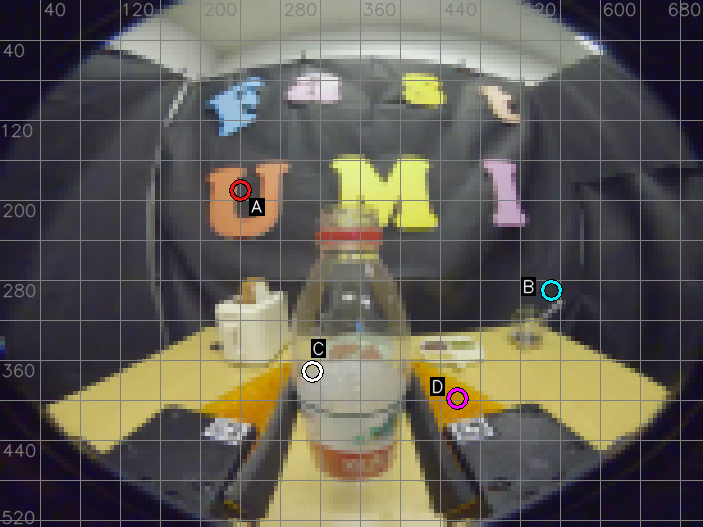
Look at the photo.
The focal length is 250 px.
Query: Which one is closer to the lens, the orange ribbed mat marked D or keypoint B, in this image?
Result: The orange ribbed mat marked D
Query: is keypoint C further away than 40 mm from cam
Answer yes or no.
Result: Yes
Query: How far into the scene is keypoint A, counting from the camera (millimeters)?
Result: Approx. 793 mm
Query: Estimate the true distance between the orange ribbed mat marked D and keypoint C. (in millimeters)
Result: Approx. 66 mm
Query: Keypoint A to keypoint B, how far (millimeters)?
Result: Approx. 1271 mm
